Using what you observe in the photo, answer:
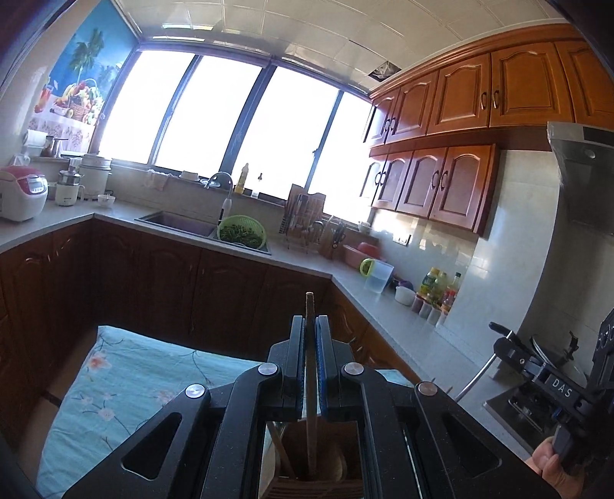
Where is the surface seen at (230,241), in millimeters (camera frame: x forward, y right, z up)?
(1389, -480, 136)

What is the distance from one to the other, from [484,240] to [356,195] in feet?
4.334

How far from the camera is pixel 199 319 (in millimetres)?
1234

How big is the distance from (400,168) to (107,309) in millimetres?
2064

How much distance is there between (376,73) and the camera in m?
1.243

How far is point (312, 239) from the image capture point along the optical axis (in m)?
1.808

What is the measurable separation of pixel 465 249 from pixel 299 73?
1.769 metres

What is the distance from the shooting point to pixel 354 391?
7.3 cm

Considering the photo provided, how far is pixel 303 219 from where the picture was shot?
1.725m

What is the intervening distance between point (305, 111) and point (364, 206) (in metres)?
0.978

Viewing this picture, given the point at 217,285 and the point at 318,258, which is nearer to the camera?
the point at 217,285

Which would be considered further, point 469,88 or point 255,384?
point 469,88

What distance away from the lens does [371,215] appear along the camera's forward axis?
2.166 m

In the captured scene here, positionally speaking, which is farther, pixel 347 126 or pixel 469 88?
pixel 347 126

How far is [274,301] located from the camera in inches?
51.79

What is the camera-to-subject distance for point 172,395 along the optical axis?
1.007 ft

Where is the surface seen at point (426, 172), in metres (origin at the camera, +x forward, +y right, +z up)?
(1.174, 0.657, 0.515)

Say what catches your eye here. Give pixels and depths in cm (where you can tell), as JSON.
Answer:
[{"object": "green colander", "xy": [241, 232], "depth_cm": 145.1}, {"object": "wooden chopstick", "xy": [310, 422]}, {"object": "wooden spoon", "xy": [339, 466]}, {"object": "wooden utensil holder", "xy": [291, 487]}, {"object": "teal floral cloth", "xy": [127, 380], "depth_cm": 28.1}]
